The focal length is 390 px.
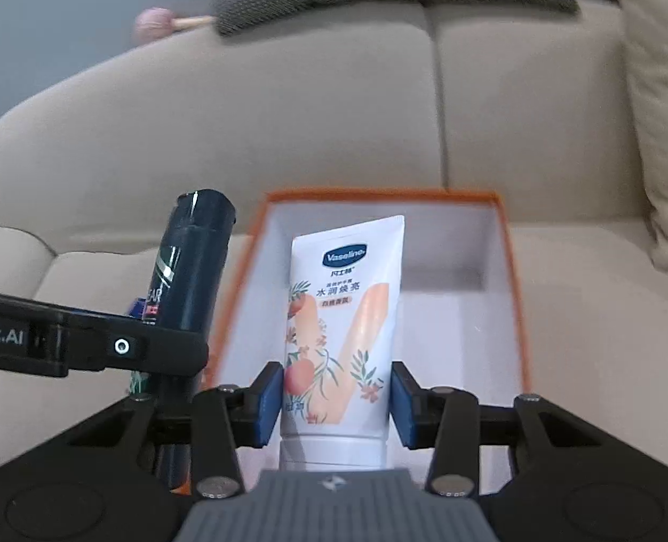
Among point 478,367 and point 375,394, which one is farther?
point 478,367

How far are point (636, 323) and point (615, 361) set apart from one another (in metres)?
0.059

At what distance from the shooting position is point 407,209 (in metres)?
0.380

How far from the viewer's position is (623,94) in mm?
404

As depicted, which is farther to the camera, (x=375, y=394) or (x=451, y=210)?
(x=451, y=210)

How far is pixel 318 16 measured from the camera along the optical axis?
0.443 m

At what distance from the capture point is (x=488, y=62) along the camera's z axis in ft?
1.445

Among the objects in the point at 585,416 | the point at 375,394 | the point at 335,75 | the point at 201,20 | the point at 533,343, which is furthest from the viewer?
the point at 201,20

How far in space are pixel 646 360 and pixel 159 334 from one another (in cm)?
42.2

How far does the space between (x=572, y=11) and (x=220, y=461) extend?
595 mm

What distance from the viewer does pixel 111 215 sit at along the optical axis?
0.600 meters

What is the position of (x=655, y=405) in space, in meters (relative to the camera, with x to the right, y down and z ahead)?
(0.303, 0.127, 0.291)

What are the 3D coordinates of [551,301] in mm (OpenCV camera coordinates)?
(232, 33, 403)

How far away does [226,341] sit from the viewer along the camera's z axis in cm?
29.5

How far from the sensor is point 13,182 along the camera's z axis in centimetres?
60.0

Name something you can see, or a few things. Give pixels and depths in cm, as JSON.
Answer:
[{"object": "open orange box", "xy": [514, 291], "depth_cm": 28.8}, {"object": "white lotion tube", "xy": [343, 328], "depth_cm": 13.9}]

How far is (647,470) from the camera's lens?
50 mm

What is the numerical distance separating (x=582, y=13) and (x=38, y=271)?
98.6 cm
